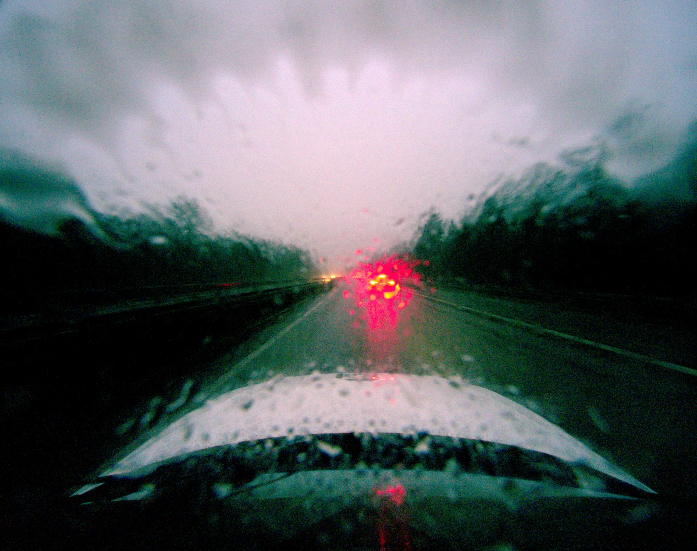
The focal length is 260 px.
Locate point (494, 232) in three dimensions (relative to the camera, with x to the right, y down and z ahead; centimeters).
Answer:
(2525, -730, 4680)

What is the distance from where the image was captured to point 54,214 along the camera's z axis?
948 inches

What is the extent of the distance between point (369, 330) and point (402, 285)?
11.0m

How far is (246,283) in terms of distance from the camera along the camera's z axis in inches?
380

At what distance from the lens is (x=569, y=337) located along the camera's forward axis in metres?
6.43

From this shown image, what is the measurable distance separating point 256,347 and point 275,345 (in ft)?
1.35

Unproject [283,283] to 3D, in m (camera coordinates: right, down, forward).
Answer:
(-4.23, 0.59, 15.73)

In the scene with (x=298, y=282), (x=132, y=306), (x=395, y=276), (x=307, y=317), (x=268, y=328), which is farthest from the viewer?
(x=298, y=282)

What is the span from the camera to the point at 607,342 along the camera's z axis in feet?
18.6

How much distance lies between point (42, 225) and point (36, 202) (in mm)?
2038

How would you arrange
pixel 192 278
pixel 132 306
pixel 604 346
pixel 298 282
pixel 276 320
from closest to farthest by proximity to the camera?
pixel 132 306 < pixel 604 346 < pixel 276 320 < pixel 298 282 < pixel 192 278

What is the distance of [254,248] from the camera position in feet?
37.1

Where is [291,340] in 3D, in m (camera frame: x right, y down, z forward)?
(-1.51, 1.61, 6.36)

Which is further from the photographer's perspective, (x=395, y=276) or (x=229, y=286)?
(x=395, y=276)

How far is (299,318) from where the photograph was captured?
31.4ft

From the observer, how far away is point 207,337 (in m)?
5.85

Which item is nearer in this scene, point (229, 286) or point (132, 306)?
point (132, 306)

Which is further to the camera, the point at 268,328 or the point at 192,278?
the point at 192,278

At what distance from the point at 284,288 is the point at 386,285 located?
22.5ft

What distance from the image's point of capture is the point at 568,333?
6.46 m

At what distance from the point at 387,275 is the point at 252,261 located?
31.3ft

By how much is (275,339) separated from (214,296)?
9.05 feet

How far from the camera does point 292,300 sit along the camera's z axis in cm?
1473
